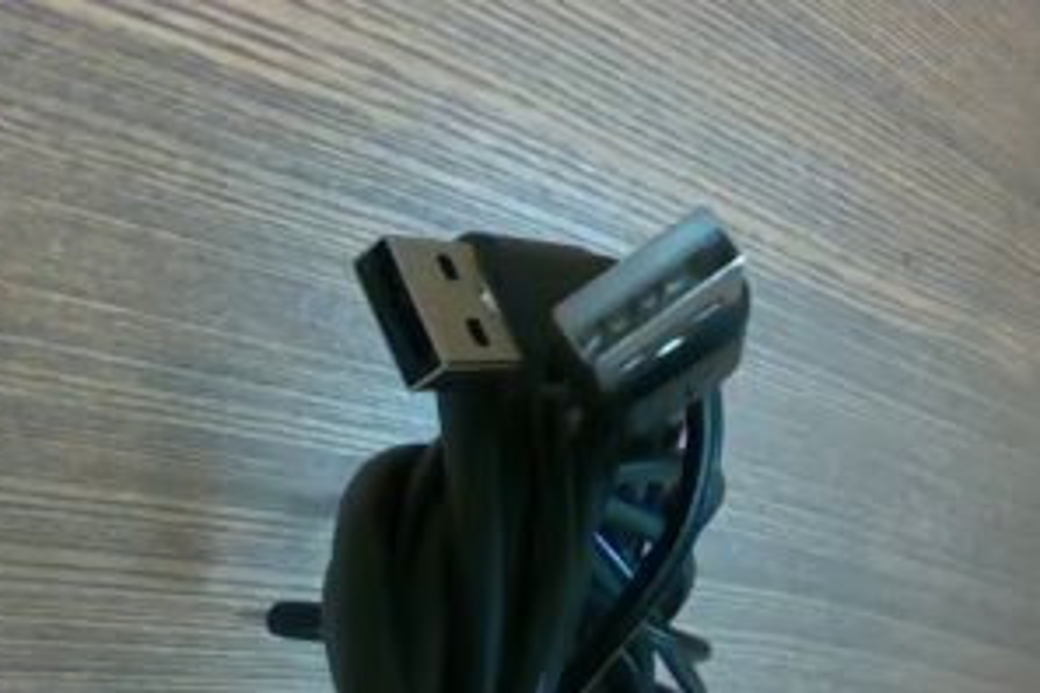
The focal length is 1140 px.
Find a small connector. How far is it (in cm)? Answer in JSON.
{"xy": [649, 323], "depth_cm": 11.3}
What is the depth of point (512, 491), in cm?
10.4
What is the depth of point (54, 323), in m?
0.196
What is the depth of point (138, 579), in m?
0.217
